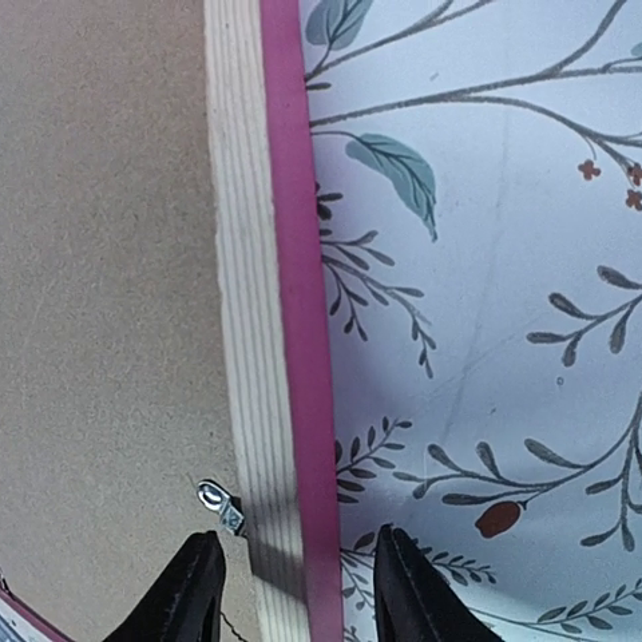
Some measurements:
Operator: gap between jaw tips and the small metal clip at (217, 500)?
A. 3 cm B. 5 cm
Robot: A.
